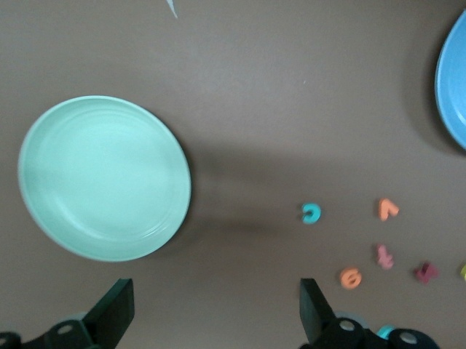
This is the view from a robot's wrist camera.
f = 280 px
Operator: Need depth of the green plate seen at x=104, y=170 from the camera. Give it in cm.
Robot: approximately 34.1 centimetres
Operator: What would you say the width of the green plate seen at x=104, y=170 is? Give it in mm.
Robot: approximately 198 millimetres
